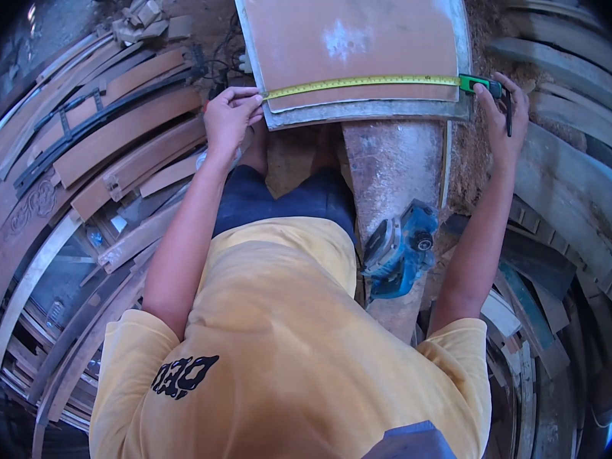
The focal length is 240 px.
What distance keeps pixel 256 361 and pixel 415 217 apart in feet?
1.434

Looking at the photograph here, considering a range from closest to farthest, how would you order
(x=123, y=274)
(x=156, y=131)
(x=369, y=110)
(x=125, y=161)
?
(x=369, y=110)
(x=125, y=161)
(x=156, y=131)
(x=123, y=274)

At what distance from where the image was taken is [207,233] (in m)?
0.340

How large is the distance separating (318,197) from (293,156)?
0.732 metres

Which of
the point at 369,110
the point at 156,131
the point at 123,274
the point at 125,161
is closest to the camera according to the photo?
the point at 369,110

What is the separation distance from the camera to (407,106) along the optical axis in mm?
353

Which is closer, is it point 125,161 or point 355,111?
point 355,111

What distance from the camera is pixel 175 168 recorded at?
1079 mm

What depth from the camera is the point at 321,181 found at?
0.695 m

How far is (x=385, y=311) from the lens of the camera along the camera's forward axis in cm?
80.2

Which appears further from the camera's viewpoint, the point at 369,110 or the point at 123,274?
the point at 123,274

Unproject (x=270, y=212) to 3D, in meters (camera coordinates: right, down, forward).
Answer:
(-0.087, -0.040, 0.565)

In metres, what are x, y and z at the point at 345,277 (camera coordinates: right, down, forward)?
(0.082, 0.099, 0.474)

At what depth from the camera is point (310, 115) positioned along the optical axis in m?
0.399

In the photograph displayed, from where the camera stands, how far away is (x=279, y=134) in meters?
1.182

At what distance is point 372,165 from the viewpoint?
0.467m

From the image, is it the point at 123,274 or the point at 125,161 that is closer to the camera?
the point at 125,161

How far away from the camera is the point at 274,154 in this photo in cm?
125.0

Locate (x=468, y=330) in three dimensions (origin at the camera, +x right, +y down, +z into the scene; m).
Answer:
(0.231, 0.141, 0.254)

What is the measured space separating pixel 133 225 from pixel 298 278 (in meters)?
1.185

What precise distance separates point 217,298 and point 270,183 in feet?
3.744

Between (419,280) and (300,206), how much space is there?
456mm

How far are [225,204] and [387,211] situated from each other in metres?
0.414
